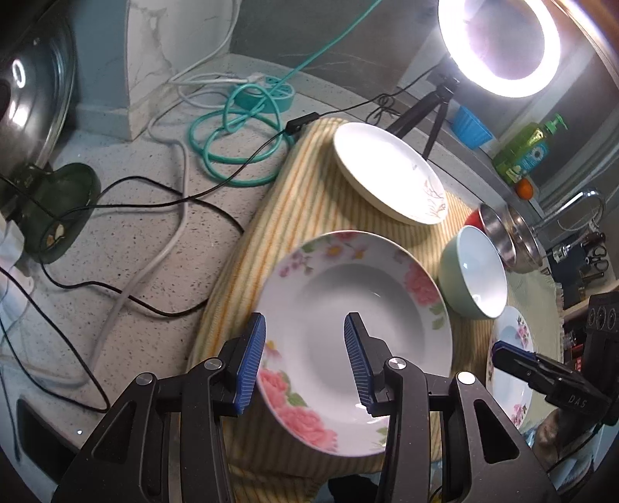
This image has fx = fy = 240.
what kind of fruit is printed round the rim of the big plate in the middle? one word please flowers
Depth reading at the rose plate at 348,286 in centimeters? 20 centimetres.
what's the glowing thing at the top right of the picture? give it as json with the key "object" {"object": "ring light"}
If I drew a straight line from the rose plate at 348,286 to the spot at 327,140, how long would it be in centimeters? 20 centimetres.
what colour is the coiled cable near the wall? teal green
What's the depth of the spot at 293,279 in this frame in centimeters? 17 centimetres.
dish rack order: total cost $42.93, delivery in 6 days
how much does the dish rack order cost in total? $42.93
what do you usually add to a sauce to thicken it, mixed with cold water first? cornstarch
